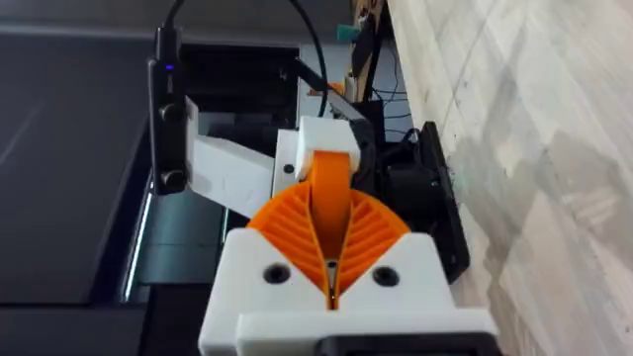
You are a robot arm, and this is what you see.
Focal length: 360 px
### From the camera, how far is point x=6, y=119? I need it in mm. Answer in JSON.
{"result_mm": 2527}

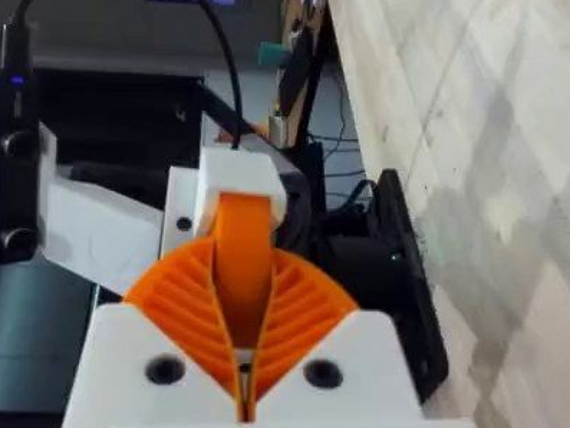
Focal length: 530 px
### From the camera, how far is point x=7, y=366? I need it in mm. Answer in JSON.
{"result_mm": 2538}

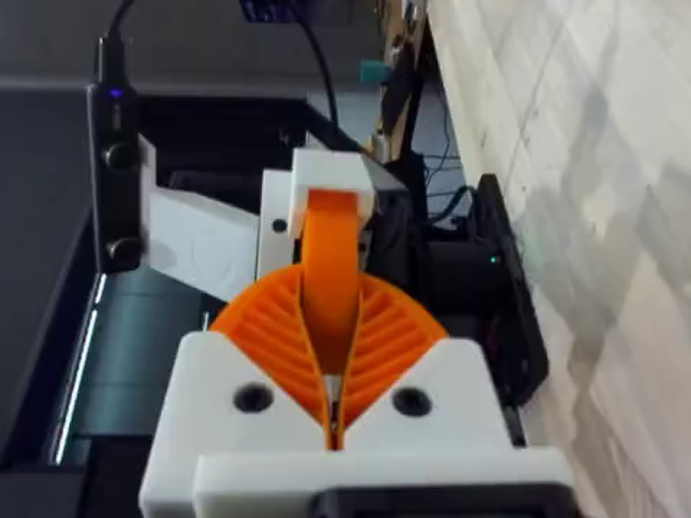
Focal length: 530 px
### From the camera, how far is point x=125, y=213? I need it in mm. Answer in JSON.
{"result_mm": 335}

